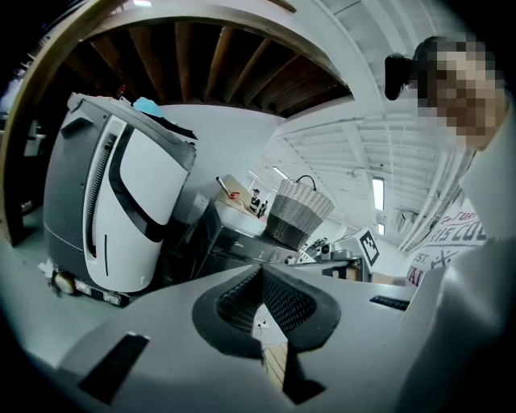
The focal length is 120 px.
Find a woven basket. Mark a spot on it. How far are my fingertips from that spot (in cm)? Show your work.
Where the fingertips would meet: pixel (267, 260), depth ≈ 11.0 cm
Woven basket: pixel (300, 208), depth ≈ 75.1 cm
Forward = object depth − fingertip depth = 75.1 − 11.0 = 64.1 cm
Right of the fingertips ≈ 25.5 cm
Down from the fingertips ≈ -2.9 cm
Total distance = √(forward² + right² + down²) = √(64.1² + 25.5² + (-2.9)²) = 69.0 cm
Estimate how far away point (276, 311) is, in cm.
8.1
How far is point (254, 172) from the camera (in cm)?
512.6
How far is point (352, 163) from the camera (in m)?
1.969
